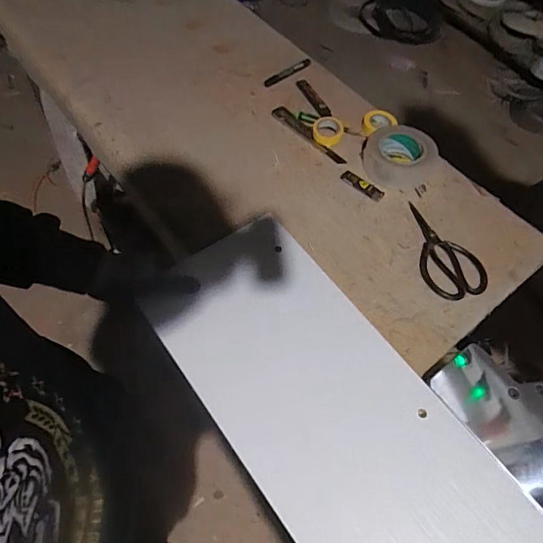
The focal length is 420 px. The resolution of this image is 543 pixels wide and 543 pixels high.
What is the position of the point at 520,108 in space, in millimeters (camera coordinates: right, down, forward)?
(1257, -822, 2138)

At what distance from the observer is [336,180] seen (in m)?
0.765

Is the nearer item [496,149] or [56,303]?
[56,303]

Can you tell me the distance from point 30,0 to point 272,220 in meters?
0.835

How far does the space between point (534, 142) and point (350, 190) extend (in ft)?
6.342

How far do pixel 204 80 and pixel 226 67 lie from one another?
70 millimetres

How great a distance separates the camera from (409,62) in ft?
7.261

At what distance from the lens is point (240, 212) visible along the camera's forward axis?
724mm

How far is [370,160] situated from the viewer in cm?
77.4

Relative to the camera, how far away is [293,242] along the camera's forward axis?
0.644 metres

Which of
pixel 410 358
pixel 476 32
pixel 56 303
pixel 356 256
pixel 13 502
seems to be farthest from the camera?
pixel 476 32

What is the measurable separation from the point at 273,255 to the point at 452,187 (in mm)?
377

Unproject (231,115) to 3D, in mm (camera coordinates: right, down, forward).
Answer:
(-80, -310, 845)

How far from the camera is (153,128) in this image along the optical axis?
2.622ft

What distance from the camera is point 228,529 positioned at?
1.298 m

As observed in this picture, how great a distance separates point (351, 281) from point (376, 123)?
1.217ft

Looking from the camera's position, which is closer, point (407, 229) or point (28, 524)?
point (28, 524)

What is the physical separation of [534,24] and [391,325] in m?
2.140

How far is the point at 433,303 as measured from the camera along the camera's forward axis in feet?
2.126

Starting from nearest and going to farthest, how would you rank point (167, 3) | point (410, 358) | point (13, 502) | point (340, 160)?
point (13, 502) < point (410, 358) < point (340, 160) < point (167, 3)

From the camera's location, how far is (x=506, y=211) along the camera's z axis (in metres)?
0.748

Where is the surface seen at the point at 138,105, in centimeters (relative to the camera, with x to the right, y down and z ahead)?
(-25.9, -32.4, 82.6)
